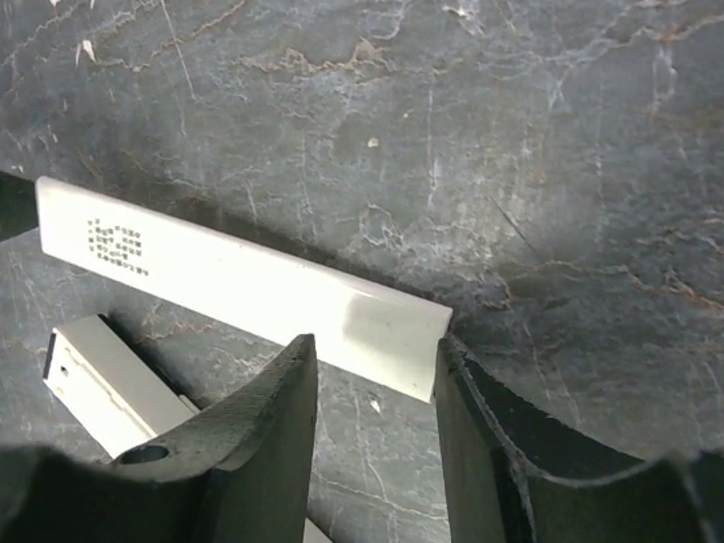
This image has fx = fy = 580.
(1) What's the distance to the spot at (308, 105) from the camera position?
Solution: approximately 6.3 inches
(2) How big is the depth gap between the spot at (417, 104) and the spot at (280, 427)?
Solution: approximately 2.0 inches
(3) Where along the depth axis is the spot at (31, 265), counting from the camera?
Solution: approximately 10.3 inches
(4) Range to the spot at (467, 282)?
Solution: approximately 5.7 inches
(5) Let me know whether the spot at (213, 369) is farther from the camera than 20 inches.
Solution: no
